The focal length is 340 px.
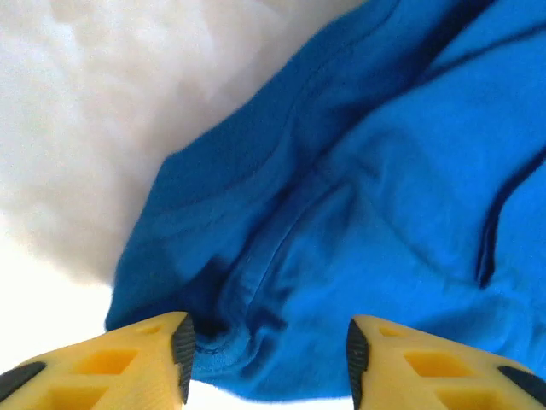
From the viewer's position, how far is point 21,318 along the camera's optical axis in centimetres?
9.8

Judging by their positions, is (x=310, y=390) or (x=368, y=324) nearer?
(x=368, y=324)

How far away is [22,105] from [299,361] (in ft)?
0.401

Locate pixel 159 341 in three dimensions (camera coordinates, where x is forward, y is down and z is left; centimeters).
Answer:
(7.3, 2.9, 2.4)

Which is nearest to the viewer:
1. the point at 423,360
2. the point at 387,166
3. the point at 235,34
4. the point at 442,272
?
the point at 423,360

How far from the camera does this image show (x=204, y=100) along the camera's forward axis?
10.1cm

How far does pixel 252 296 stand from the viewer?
0.368ft

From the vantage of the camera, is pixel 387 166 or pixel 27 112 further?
pixel 387 166

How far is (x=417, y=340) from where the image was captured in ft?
0.244

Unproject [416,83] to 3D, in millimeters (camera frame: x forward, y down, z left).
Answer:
(117, -44, -52)

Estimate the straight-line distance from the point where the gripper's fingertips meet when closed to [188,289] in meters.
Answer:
0.030

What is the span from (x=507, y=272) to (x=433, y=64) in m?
0.110

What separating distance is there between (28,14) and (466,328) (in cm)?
20.3

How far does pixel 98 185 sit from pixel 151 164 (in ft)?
0.052

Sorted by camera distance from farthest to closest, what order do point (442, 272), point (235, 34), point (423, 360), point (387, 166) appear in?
point (442, 272) → point (387, 166) → point (235, 34) → point (423, 360)

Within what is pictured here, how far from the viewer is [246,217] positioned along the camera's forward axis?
0.107 meters

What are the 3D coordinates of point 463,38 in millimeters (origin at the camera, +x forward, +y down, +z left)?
(114, -58, -68)

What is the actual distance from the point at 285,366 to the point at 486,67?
5.25 inches

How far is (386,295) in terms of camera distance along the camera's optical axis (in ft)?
0.455

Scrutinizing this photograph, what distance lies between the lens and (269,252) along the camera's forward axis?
0.366 feet

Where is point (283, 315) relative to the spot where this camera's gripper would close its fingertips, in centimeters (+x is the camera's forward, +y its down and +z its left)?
(2.4, 0.4, -0.5)

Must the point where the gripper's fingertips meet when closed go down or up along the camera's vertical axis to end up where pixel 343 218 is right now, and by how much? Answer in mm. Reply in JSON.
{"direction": "up", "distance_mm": 31}

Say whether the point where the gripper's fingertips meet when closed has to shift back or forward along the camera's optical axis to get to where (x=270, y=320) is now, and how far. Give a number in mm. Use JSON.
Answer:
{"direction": "forward", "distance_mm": 24}

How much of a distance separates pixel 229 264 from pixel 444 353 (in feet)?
0.215

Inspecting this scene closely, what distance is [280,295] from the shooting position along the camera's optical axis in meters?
0.115

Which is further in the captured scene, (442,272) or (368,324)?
(442,272)

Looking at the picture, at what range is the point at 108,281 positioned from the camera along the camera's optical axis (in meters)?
0.105
